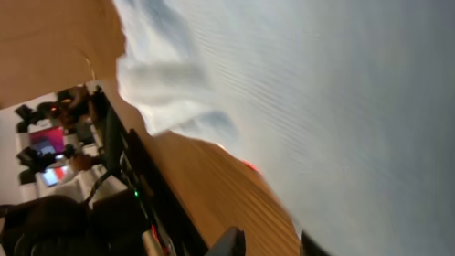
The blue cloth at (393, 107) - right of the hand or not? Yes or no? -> yes
